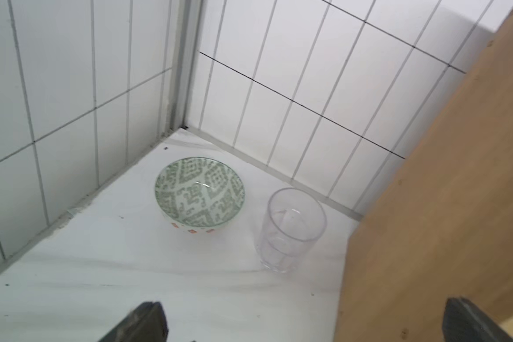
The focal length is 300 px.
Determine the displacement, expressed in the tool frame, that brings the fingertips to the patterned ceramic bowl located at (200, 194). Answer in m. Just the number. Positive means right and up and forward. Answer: -0.141, -0.182, 0.308
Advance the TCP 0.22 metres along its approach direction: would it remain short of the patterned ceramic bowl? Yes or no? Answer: yes
